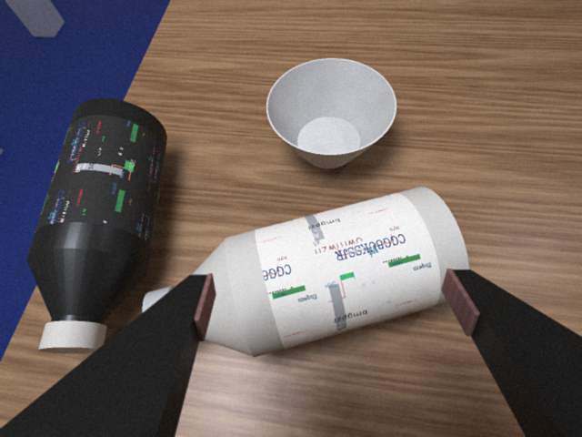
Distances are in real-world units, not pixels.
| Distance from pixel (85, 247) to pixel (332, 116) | 7.9 inches |
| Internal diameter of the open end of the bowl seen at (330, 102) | 3.4 inches |
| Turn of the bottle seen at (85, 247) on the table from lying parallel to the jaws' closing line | 88° |
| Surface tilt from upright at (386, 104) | 23° |
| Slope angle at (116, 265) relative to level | 65° |
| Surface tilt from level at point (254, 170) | 0° |
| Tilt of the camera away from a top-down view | 27° |
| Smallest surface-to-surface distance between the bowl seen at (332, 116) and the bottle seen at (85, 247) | 3.1 inches |
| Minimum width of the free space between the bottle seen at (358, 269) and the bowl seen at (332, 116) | 1.3 inches |
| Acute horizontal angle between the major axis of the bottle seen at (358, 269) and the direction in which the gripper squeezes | 14° |
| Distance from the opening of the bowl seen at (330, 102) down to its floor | 1.6 inches |
